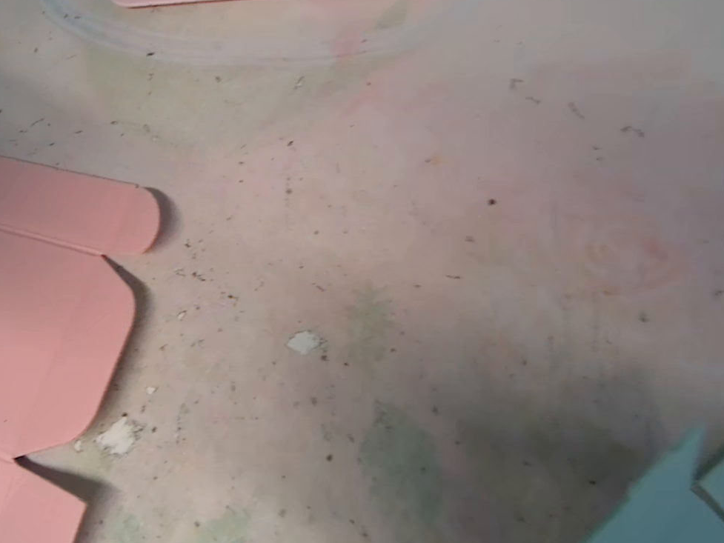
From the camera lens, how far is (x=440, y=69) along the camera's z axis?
27.9 cm

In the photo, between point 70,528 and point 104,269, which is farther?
point 104,269

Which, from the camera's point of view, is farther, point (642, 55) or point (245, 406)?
point (642, 55)

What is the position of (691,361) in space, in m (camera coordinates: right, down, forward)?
(0.125, 0.034, 0.224)

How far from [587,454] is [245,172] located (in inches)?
7.52

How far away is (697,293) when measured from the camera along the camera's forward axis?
234mm

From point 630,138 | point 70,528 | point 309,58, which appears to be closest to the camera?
point 70,528

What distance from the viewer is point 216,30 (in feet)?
0.968

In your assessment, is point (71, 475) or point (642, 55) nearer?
point (71, 475)

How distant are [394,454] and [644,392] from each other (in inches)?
3.90

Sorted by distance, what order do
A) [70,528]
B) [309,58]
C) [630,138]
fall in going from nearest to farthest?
[70,528]
[630,138]
[309,58]

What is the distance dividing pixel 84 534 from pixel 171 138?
7.55 inches

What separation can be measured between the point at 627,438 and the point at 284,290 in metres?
0.147

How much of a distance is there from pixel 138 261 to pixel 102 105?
0.103 m

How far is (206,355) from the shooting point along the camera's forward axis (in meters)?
0.224

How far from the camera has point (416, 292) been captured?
0.770ft

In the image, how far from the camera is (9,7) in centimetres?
31.0

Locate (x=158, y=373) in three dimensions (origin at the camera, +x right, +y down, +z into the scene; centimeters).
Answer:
(-9.5, 4.5, 22.0)

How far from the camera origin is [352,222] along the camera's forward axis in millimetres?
247

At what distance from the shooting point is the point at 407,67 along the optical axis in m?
0.280

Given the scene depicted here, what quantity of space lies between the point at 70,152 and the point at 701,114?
31.7 cm

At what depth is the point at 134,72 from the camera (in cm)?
28.6

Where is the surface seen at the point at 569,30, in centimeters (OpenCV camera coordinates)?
(10.0, -11.3, 28.5)
